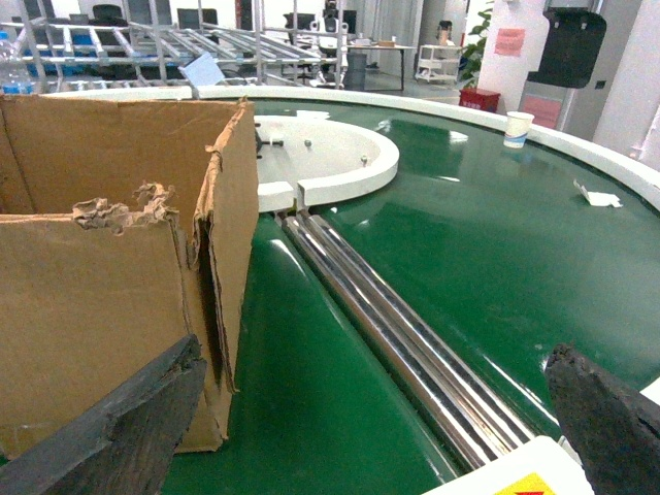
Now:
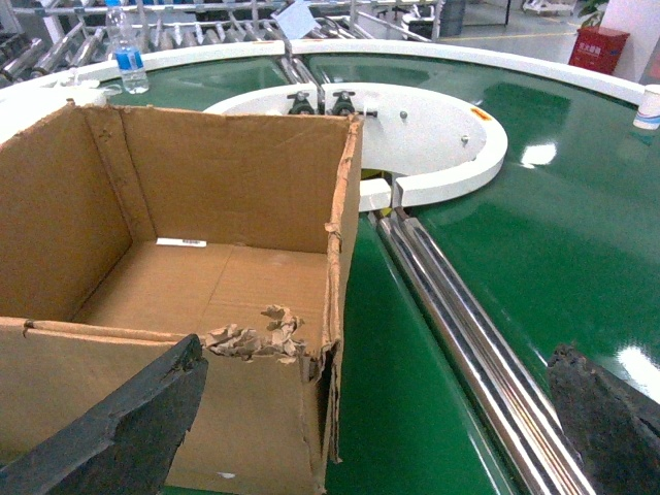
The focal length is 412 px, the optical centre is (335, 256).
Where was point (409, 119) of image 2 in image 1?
[313, 146]
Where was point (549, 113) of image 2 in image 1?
[435, 139]
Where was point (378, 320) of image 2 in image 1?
[284, 296]
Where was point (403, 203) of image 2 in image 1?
[306, 202]
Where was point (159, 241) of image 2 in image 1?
hidden
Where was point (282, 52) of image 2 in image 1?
[189, 96]
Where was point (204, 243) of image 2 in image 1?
hidden
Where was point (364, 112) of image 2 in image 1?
[270, 142]
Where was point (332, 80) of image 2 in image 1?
hidden
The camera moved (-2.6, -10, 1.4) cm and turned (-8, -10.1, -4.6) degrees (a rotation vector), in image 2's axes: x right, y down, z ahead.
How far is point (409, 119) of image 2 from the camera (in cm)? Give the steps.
Match in image 1: (313, 146)
Lens distortion: small
Without the rotation = (313, 146) rotated by (8, 10.1, 4.6) degrees = (399, 82)
Disparity in y = 82 - 119 = -37 px
Pixels from centre = 82 - 256 = -174 px
Depth = (focal length * move down - pixels from centre * move ahead) / disparity = (412 * (-10) - (-174) * 1.4) / (-37) = (-4120 - (-243.6)) / (-37) = -3876.4 / (-37) = 104.8 cm
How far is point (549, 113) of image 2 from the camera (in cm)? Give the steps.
Match in image 1: (435, 139)
Lens distortion: small
Without the rotation = (435, 139) rotated by (8, 10.1, 4.6) degrees = (537, 76)
Disparity in y = 76 - 113 = -37 px
Pixels from centre = 76 - 256 = -180 px
Depth = (focal length * move down - pixels from centre * move ahead) / disparity = (412 * (-10) - (-180) * 1.4) / (-37) = (-4120 - (-252)) / (-37) = -3868 / (-37) = 104.5 cm
